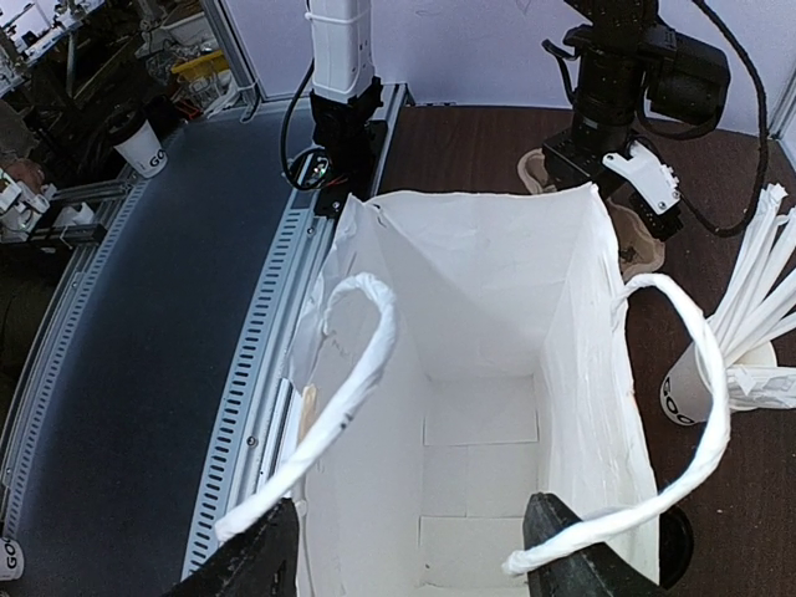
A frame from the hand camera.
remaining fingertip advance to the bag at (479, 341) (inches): 8.6
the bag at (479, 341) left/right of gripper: right
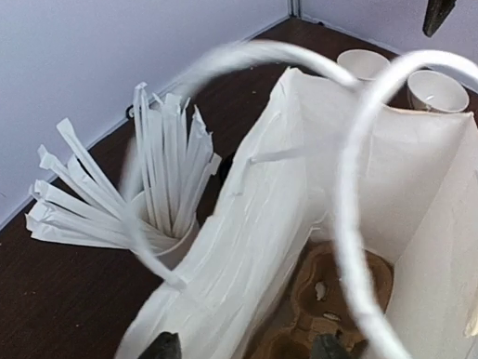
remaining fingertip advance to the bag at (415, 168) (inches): 6.7
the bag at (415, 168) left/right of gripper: right
